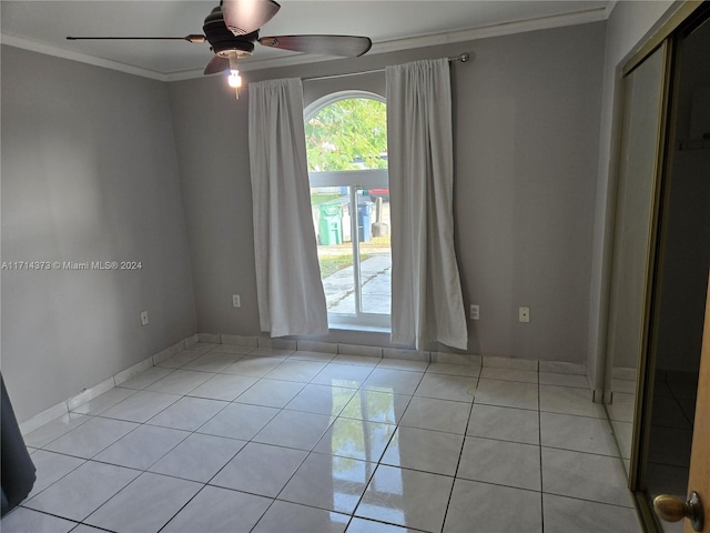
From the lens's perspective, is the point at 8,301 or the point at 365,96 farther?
the point at 365,96

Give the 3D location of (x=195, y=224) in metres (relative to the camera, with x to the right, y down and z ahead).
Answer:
(-1.42, -0.37, 4.00)

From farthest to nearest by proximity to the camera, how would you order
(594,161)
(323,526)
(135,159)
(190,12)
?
(135,159), (594,161), (190,12), (323,526)

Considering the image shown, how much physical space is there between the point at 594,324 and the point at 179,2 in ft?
10.0

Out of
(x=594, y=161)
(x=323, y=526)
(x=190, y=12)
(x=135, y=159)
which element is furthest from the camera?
(x=135, y=159)

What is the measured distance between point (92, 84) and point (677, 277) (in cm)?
365

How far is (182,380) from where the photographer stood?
346 cm

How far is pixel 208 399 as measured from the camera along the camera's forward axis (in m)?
3.13

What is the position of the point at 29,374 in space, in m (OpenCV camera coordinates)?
(-2.04, 0.68, 2.81)

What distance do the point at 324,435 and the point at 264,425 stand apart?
1.30 feet

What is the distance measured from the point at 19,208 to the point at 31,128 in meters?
0.51

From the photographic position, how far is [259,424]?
2770 millimetres

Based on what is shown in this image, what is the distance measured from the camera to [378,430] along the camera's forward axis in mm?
2658

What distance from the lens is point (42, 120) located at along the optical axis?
9.36ft

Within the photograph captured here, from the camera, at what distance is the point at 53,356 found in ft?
9.73

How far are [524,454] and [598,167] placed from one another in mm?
1842

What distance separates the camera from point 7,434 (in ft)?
6.87

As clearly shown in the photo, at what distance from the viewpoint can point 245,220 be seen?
151 inches

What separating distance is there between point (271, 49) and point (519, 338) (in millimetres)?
2753

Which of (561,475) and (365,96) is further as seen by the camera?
(365,96)

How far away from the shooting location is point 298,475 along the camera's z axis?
7.45ft

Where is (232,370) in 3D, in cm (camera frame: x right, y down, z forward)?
(-98, 83, 360)

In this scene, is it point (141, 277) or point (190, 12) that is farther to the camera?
point (141, 277)
